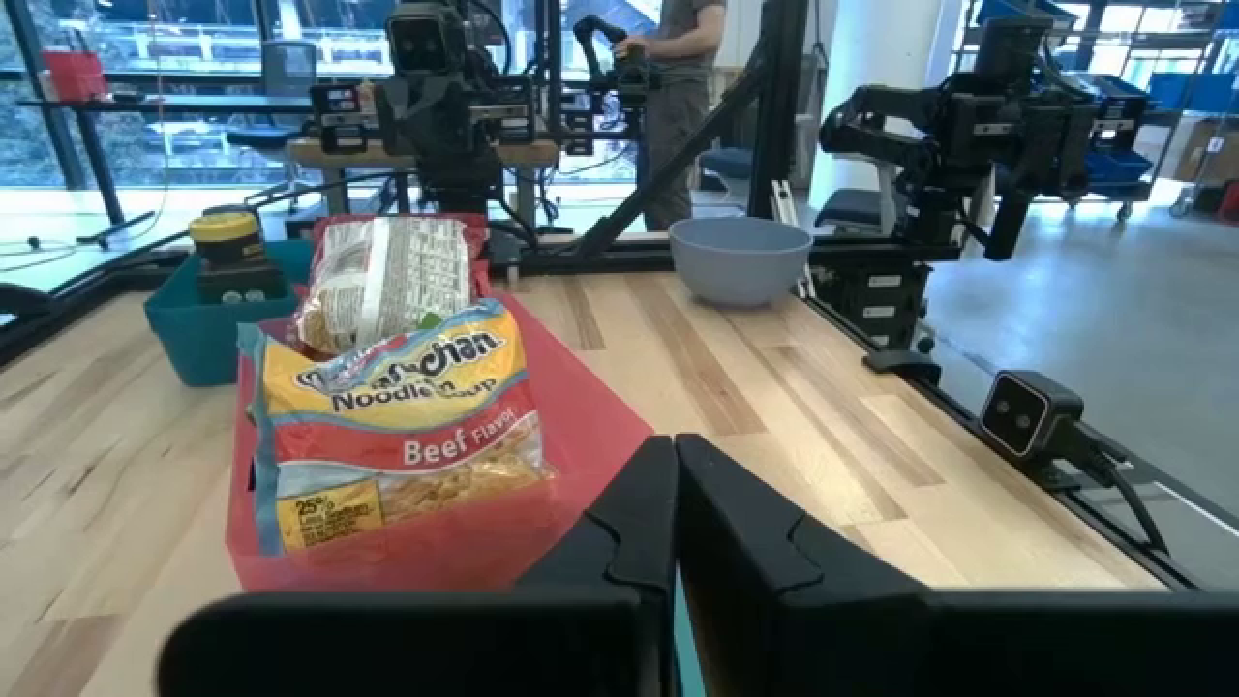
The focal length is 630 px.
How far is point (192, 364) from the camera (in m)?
0.47
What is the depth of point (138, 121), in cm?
382.3
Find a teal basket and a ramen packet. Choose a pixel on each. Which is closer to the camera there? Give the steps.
Teal basket: pixel (190, 326), depth ≈ 45.7 cm
Ramen packet: pixel (397, 424), depth ≈ 25.2 cm
Comparison: 25.2 < 45.7
Closer: ramen packet
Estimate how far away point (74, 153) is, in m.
3.88
